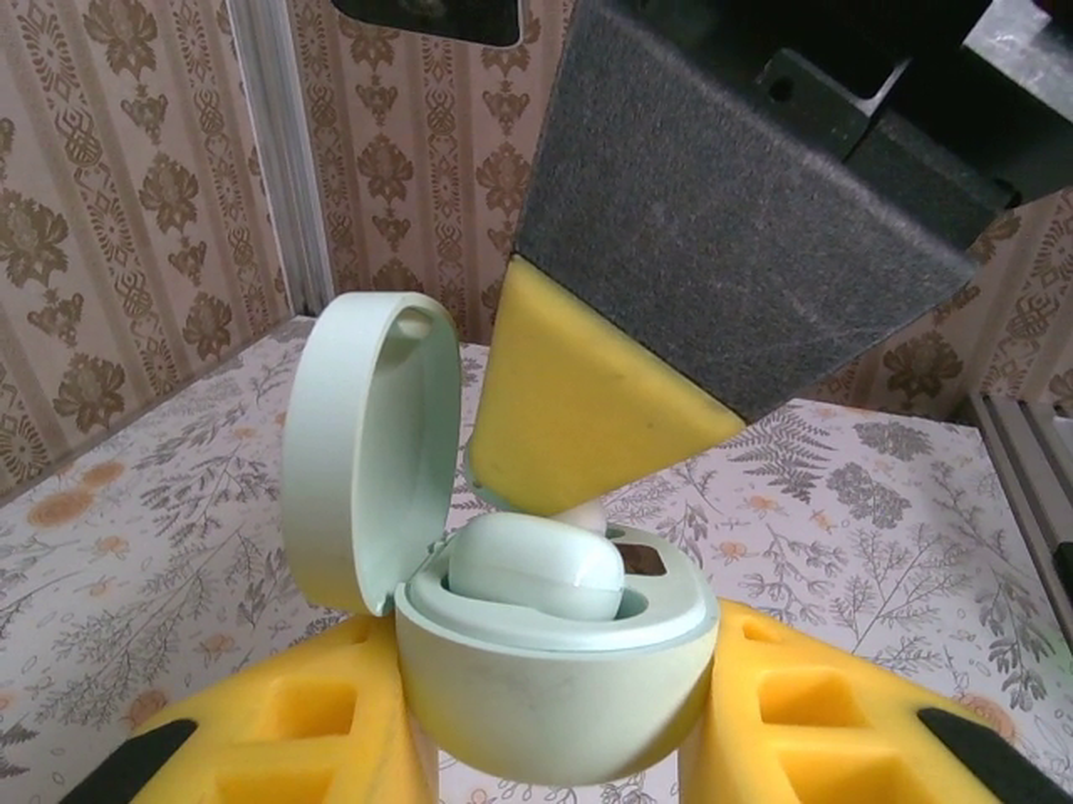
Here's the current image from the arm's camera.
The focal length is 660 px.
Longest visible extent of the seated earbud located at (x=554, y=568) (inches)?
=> 0.8 in
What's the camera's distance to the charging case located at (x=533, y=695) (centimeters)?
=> 6.3 cm
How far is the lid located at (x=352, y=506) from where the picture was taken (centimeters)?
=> 6.3 cm
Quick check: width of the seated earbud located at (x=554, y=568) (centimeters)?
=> 1.0 cm
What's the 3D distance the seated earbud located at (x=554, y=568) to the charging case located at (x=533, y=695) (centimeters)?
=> 1.3 cm
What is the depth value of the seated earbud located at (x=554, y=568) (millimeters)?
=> 71 mm
